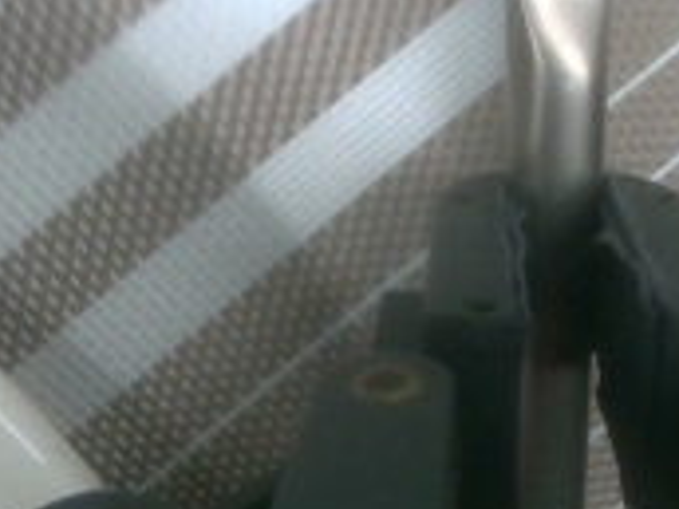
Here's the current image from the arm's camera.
<question>Depth of the spot at (448,207) from the viewer?
a) 9.1 cm
b) 4.1 cm</question>
<answer>a)</answer>
<question>Between the spot at (448,207) and the spot at (380,17), how far is it?
a) 1.0 cm
b) 3.5 cm
c) 6.4 cm
d) 1.9 cm</question>
<answer>b)</answer>
<question>The spot at (471,195) from the spot at (566,195), distance?</question>
<answer>1.0 cm</answer>
<question>How far away from the viewer does the spot at (566,195) sit?
a) 30.8 cm
b) 20.6 cm
c) 9.2 cm
d) 13.7 cm</question>
<answer>c)</answer>
